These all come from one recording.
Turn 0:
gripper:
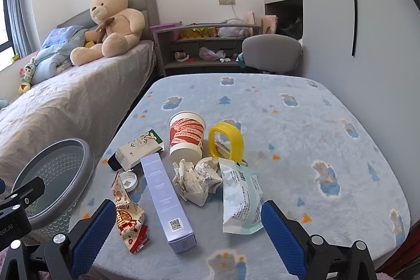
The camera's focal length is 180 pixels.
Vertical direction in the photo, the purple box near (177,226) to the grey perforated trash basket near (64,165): up.
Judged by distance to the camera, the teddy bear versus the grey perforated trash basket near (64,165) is farther.
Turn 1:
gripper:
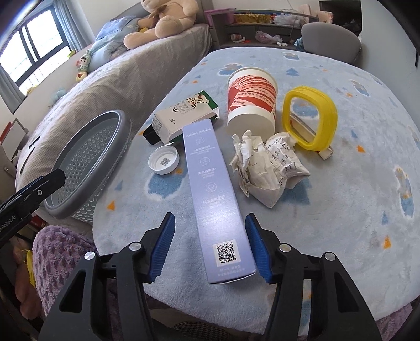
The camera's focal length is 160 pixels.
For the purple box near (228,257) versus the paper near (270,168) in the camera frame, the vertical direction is down.
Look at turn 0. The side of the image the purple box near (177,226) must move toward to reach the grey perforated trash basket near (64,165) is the left.
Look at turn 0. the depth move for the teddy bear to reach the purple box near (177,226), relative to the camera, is closer
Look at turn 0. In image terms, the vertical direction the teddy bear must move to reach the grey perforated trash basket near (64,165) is down.
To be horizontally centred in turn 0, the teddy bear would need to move right.
